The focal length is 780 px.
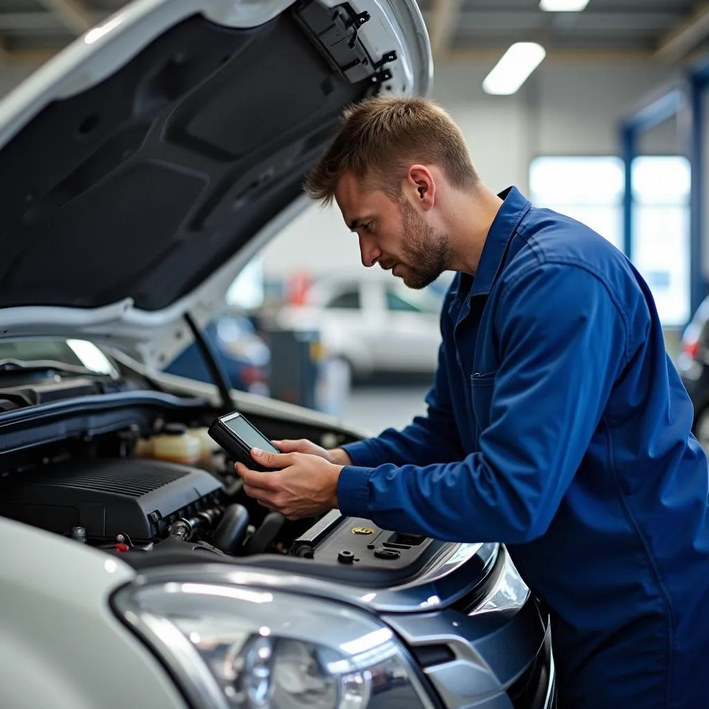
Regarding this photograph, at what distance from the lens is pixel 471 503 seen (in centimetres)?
119

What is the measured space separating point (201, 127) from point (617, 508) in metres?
1.15

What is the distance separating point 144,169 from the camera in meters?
1.74

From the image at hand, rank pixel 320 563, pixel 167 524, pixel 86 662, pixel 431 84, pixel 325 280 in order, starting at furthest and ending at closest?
pixel 325 280
pixel 431 84
pixel 167 524
pixel 320 563
pixel 86 662

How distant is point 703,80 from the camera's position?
816 centimetres

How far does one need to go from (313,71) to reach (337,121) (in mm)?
277

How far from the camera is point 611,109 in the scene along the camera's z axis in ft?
38.6

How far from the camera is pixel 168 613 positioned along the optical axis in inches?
42.5

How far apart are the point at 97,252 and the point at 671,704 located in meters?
1.57

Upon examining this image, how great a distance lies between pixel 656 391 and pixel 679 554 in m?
0.28

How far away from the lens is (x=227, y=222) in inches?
87.1

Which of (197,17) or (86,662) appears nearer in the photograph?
(86,662)

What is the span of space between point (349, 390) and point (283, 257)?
4126 mm

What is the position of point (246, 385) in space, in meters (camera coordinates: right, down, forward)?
(-0.83, 0.24, 6.02)

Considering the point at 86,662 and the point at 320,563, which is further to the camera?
the point at 320,563

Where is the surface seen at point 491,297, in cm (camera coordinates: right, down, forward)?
(24, -10, 137)

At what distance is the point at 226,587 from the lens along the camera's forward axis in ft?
3.69

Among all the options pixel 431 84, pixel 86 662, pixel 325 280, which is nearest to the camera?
pixel 86 662

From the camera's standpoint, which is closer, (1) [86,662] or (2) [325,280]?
(1) [86,662]

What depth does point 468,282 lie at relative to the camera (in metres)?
1.59

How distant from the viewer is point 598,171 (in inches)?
470

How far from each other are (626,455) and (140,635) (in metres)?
0.81

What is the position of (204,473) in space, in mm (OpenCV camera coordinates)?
(-369, 292, 1930)
